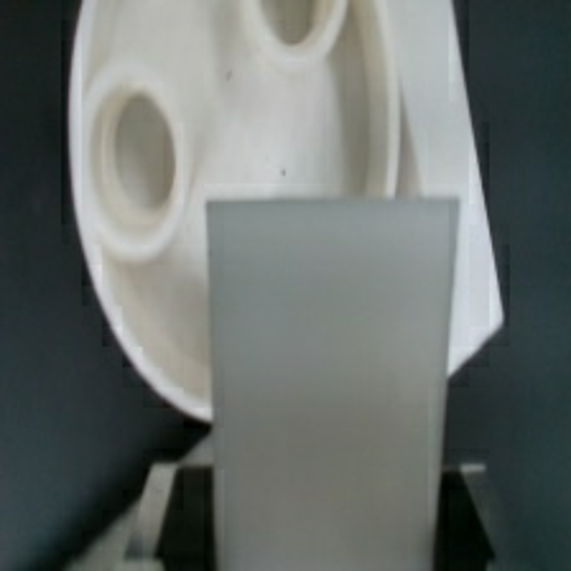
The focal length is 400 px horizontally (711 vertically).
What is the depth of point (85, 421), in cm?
15.7
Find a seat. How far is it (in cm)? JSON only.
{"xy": [230, 154], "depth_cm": 14.7}
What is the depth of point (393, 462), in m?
0.071
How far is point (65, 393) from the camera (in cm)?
15.5
